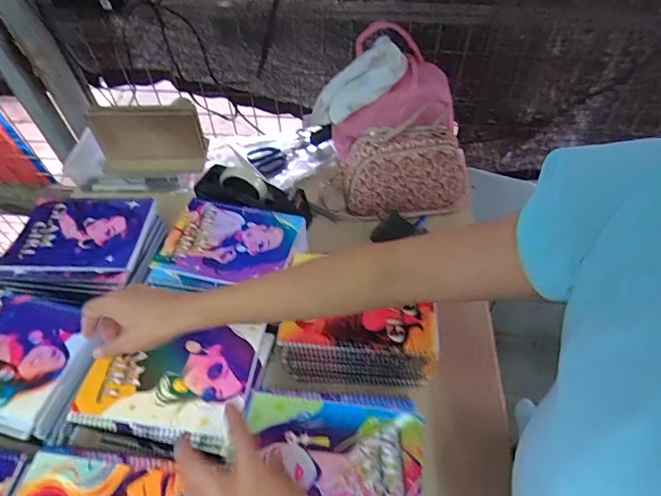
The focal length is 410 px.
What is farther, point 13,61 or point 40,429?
point 13,61

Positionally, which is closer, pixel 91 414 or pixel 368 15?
pixel 91 414

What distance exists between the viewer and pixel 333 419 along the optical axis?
47.8cm

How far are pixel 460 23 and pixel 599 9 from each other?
0.277 meters

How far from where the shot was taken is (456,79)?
91.4 centimetres

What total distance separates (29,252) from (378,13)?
747 millimetres

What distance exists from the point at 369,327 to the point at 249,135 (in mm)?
664

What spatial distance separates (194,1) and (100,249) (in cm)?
51.2

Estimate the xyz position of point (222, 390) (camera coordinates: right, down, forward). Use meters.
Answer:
(-0.130, 0.170, 0.497)

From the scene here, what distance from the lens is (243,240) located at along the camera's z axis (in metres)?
0.649

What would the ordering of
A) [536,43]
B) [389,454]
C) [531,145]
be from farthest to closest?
[531,145]
[536,43]
[389,454]

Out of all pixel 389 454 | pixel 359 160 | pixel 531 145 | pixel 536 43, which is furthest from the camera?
pixel 531 145

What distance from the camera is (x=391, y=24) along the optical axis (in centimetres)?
79.4

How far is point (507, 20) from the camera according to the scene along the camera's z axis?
2.675 ft

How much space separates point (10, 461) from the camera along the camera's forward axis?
0.464m

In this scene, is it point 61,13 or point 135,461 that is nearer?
point 135,461

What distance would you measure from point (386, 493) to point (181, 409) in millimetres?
247

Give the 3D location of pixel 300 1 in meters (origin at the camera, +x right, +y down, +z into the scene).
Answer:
(-0.057, -0.462, 0.772)

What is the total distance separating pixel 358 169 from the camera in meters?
0.735

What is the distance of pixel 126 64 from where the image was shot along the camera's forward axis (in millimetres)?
928

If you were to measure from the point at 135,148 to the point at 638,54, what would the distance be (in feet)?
3.523

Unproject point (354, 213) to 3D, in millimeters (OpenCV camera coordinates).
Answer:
(47, -70, 825)

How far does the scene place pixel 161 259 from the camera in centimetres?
63.2
